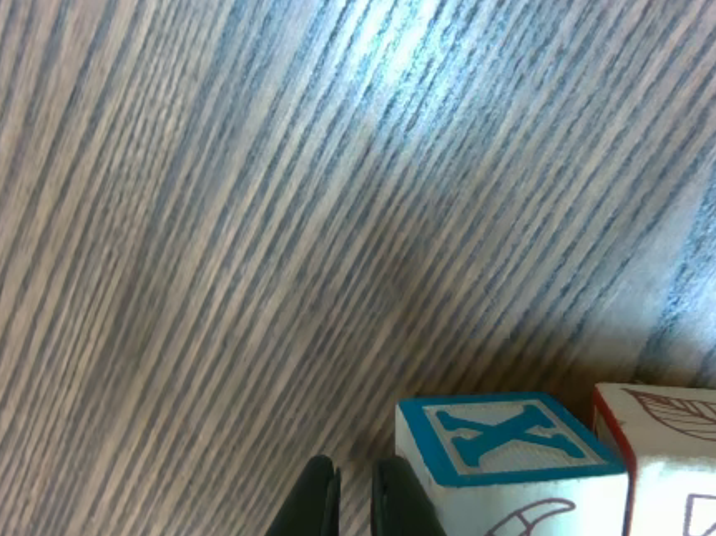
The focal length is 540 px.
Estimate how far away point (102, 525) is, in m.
0.137
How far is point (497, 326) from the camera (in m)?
0.104
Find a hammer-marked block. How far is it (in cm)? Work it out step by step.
Pixel: (522, 477)
Edge pixels: (427, 492), (627, 492)
Size in pixels = 627 - 427 = 200 px
Real size ≈ 2.8 cm
Depth = focal length · real size / size in pixels = 540 · 2.8 / 200 = 7.6 cm
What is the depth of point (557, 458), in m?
0.079
